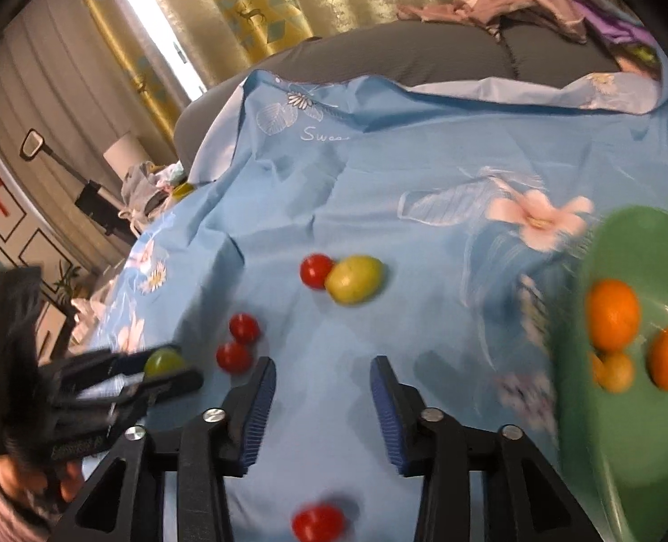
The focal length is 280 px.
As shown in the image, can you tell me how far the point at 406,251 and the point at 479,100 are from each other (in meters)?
0.349

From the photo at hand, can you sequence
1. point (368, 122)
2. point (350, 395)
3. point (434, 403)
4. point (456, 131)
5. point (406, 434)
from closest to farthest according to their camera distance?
1. point (406, 434)
2. point (434, 403)
3. point (350, 395)
4. point (456, 131)
5. point (368, 122)

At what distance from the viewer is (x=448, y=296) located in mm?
187

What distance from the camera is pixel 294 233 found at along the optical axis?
269mm

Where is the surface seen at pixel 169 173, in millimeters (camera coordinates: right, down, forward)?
(-463, -287, 652)

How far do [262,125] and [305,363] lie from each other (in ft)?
1.437

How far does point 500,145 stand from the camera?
11.14 inches

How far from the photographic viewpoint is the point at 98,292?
591 mm

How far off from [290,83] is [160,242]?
342mm

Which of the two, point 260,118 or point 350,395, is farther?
point 260,118

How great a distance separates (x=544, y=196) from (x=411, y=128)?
26.5 cm

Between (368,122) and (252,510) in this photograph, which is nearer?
(252,510)

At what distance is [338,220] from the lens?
25.6cm

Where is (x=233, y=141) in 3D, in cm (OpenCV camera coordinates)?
(-20.8, -27.7, 51.3)

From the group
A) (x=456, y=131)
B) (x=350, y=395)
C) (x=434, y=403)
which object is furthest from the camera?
(x=456, y=131)

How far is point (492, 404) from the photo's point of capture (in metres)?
0.123

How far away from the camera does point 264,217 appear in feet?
0.961

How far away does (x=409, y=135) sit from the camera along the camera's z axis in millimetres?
379

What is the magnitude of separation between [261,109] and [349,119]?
0.563 ft

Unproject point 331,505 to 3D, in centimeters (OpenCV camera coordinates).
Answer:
(0.0, 13.7, 11.9)

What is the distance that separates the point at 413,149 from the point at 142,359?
0.384 meters

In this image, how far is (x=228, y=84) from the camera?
48.8cm

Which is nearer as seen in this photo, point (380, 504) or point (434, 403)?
point (380, 504)
